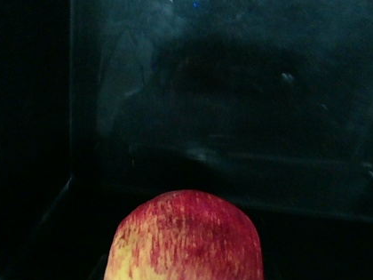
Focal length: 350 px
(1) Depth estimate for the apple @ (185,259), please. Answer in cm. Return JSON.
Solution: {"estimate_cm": 12.3}
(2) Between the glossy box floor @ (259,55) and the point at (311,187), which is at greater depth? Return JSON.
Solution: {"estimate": "point at (311,187)"}
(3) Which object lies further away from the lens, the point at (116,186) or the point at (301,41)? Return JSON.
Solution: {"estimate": "point at (116,186)"}
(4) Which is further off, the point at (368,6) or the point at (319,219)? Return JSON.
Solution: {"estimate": "point at (319,219)"}
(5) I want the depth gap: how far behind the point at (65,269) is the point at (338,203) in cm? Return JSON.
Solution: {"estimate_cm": 6.6}
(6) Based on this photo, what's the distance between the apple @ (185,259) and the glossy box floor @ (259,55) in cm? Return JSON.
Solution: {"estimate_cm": 15.4}
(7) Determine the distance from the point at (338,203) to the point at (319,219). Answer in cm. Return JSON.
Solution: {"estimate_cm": 2.1}
